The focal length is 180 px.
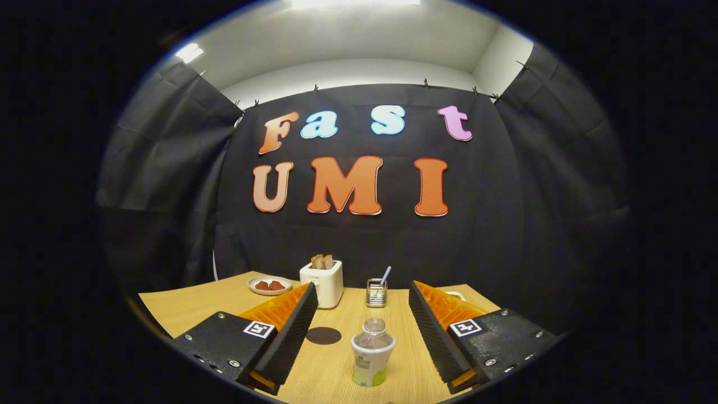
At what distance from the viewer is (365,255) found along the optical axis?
2.470 ft

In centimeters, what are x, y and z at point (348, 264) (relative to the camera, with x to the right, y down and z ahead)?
(-6.7, 27.2, 75.8)

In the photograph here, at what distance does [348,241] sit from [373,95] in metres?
0.978

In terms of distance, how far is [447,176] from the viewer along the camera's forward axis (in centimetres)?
75.6

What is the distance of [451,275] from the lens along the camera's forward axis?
684 mm

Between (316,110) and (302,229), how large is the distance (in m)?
0.819

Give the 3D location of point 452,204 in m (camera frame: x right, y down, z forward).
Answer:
(0.383, -0.022, 0.730)

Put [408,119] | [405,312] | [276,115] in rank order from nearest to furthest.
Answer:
[405,312] < [408,119] < [276,115]

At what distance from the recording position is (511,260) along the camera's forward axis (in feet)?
2.076

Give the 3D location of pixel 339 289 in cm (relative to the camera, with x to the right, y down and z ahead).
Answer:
(-8.3, 30.6, 55.0)

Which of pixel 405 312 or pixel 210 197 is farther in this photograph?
pixel 210 197

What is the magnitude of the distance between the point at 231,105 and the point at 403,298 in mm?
1911

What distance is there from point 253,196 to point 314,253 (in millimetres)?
521

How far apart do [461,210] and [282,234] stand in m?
0.844

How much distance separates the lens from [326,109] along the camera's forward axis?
37.28 inches

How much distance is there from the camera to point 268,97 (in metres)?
1.191

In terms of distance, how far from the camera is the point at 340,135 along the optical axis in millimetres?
874

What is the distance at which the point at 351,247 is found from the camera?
76.6 cm

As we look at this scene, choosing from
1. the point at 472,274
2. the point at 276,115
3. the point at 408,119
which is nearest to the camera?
the point at 472,274

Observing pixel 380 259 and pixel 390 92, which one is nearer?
pixel 380 259

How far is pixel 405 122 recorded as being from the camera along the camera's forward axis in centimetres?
84.6

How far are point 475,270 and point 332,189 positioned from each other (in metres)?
0.774
